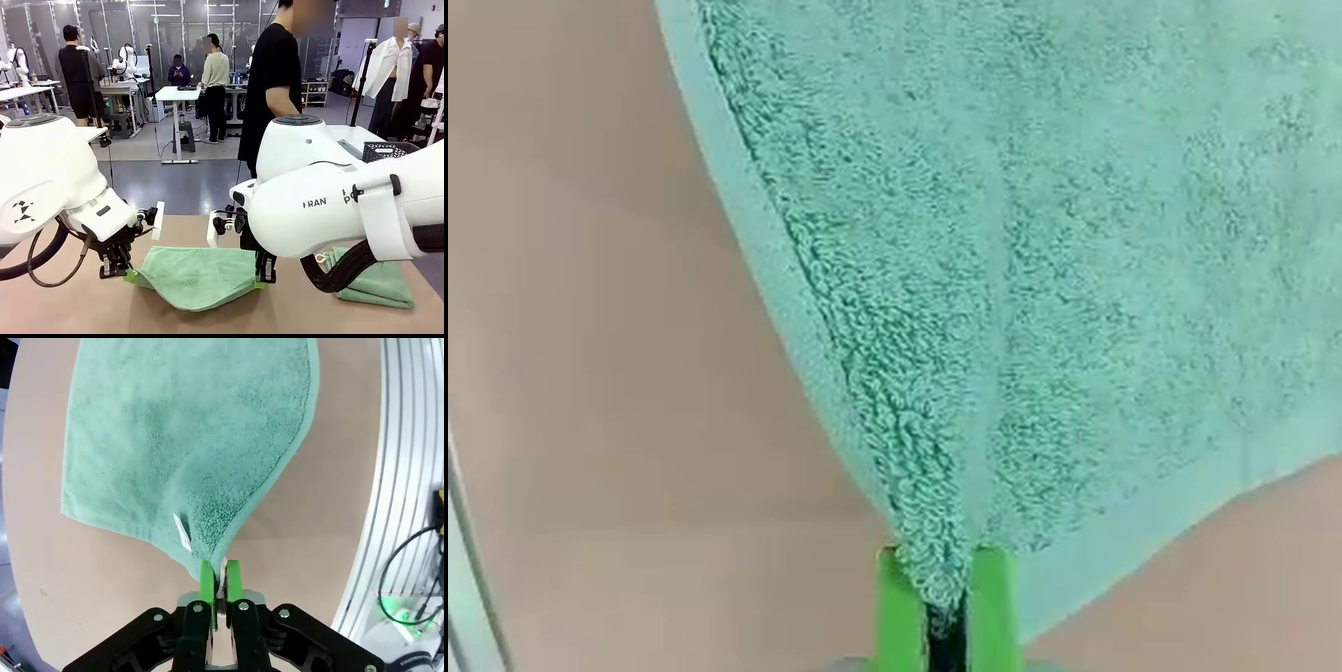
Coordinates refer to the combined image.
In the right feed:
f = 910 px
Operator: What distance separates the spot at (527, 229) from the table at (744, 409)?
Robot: About 86 millimeters
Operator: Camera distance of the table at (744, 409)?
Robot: About 273 millimeters
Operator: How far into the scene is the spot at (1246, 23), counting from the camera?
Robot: About 222 millimeters
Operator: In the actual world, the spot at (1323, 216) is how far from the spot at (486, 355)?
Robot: About 259 millimeters
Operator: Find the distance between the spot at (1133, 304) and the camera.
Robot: About 234 millimeters
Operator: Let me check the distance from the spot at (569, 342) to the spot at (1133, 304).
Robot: About 164 millimeters
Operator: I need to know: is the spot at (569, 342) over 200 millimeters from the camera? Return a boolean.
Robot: True
